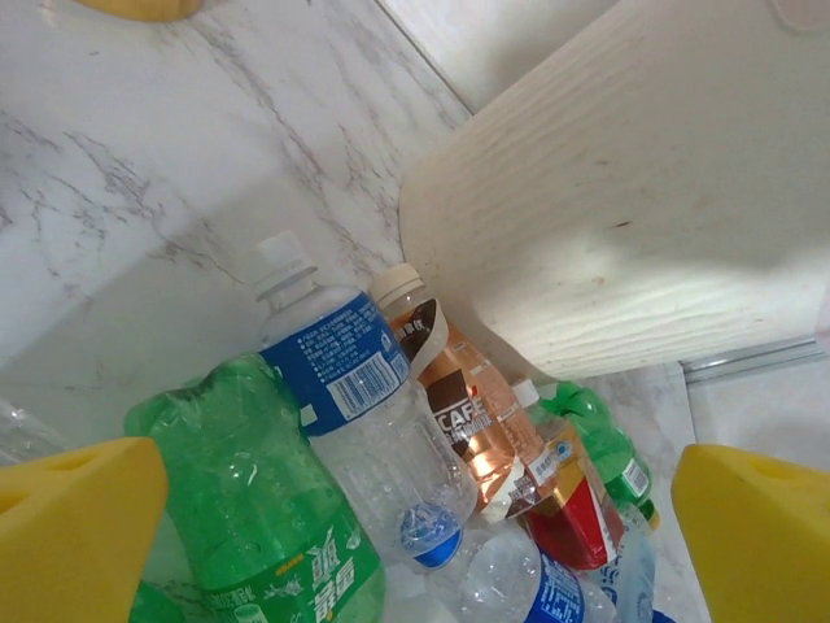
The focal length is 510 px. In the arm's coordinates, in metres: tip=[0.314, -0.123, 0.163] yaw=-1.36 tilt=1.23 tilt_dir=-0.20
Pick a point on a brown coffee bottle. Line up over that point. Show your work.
Brown coffee bottle: at (461, 415)
Spot straight below the gripper: (109, 526)
Error right in the picture ~ 0.156 m
Error up in the picture ~ 0.073 m
Picture right, in the arm's axes = (cos(yaw), sin(yaw)) = (cos(-1.36), sin(-1.36)) = (0.209, -0.978)
Picture up, in the arm's axes = (-sin(yaw), cos(yaw)) = (0.978, 0.209)
Move = error right * picture right + error up * picture up = 0.156 * (0.209, -0.978) + 0.073 * (0.978, 0.209) = (0.104, -0.137) m
New position = tip + move = (0.314, -0.123) + (0.104, -0.137) = (0.418, -0.260) m
Distance to move = sqrt(0.104**2 + (-0.137)**2) = 0.172 m
Lined up before moving (within 0.02 m)? 0.172 >= 0.02, so no
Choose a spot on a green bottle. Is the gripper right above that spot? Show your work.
Green bottle: at (260, 519)
Spot straight below the gripper: (109, 526)
Error right in the picture ~ 0.029 m
Error up in the picture ~ 0.002 m
Picture right, in the arm's axes = (cos(yaw), sin(yaw)) = (cos(-1.36), sin(-1.36)) = (0.209, -0.978)
Picture up, in the arm's axes = (-sin(yaw), cos(yaw)) = (0.978, 0.209)
Move = error right * picture right + error up * picture up = 0.029 * (0.209, -0.978) + 0.002 * (0.978, 0.209) = (0.008, -0.028) m
New position = tip + move = (0.314, -0.123) + (0.008, -0.028) = (0.322, -0.151) m
Distance to move = sqrt(0.008**2 + (-0.028)**2) = 0.029 m
Lined up (within 0.02 m)? 0.029 >= 0.02, so no
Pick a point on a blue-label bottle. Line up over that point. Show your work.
Blue-label bottle: at (350, 390)
Spot straight below the gripper: (109, 526)
Error right in the picture ~ 0.060 m
Error up in the picture ~ 0.058 m
Picture right, in the arm's axes = (cos(yaw), sin(yaw)) = (cos(-1.36), sin(-1.36)) = (0.209, -0.978)
Picture up, in the arm's axes = (-sin(yaw), cos(yaw)) = (0.978, 0.209)
Move = error right * picture right + error up * picture up = 0.060 * (0.209, -0.978) + 0.058 * (0.978, 0.209) = (0.069, -0.047) m
New position = tip + move = (0.314, -0.123) + (0.069, -0.047) = (0.383, -0.170) m
Distance to move = sqrt(0.069**2 + (-0.047)**2) = 0.083 m
Lined up before moving (within 0.02 m)? 0.083 >= 0.02, so no
